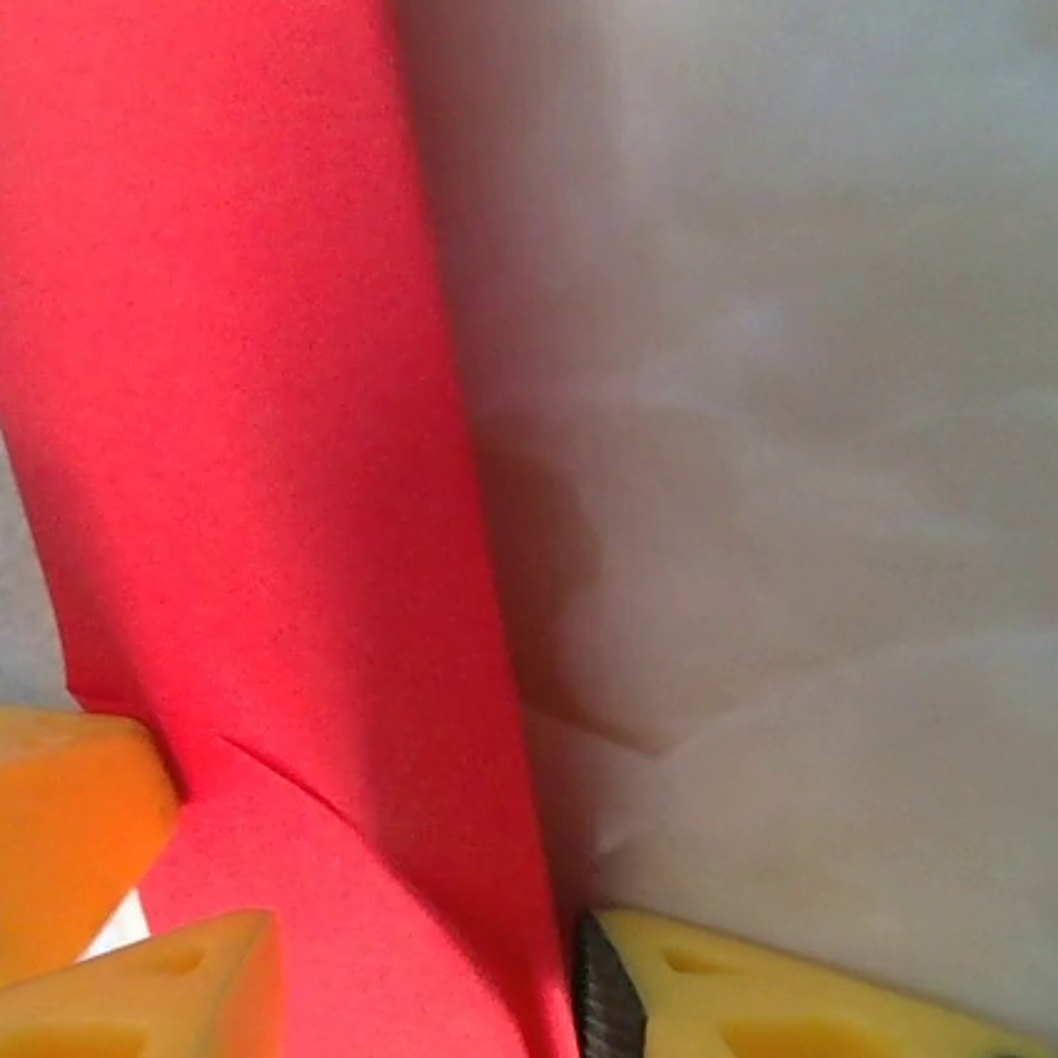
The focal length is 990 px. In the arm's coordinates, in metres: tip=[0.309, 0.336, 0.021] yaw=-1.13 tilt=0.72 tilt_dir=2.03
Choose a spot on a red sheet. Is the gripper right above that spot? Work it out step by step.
Red sheet: at (170, 160)
Where the gripper would land: (490, 907)
Gap right in the image ≈ -0.041 m
Gap up in the image ≈ 0.068 m
Image right, in the arm's axes = (cos(yaw), sin(yaw)) = (cos(-1.13), sin(-1.13)) = (0.427, -0.904)
Image up, in the arm's axes = (-sin(yaw), cos(yaw)) = (0.904, 0.427)
Move = gap right · image right + gap up · image up = -0.041 · (0.427, -0.904) + 0.068 · (0.904, 0.427) = (0.044, 0.066) m
Goal = tip + move = (0.309, 0.336) + (0.044, 0.066) = (0.353, 0.402) m
Distance to move = √(0.044² + 0.066²) = 0.079 m
Lined up (within 0.02 m)? 0.079 ≥ 0.02, so no
